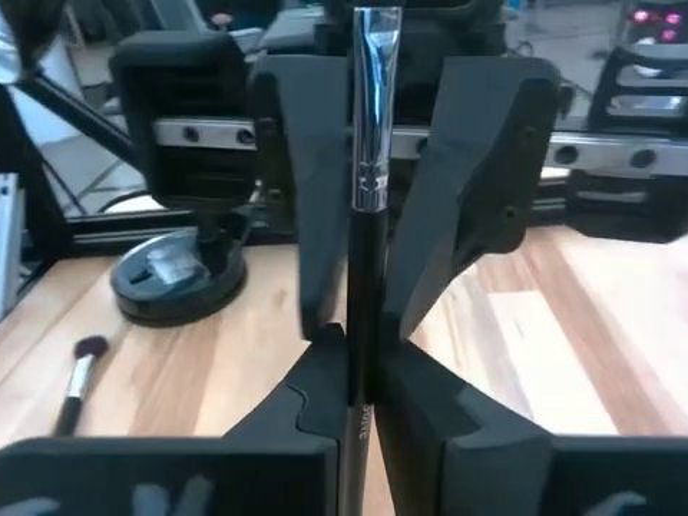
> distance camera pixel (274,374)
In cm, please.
Around 33.8 centimetres.
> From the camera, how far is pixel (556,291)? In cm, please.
Around 39.3 centimetres.
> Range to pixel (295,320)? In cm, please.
Around 38.8 centimetres.
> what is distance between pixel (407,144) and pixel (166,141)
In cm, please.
Around 8.5 centimetres.
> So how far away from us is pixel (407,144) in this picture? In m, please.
Around 0.132 metres.
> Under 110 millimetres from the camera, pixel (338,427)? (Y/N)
Y.
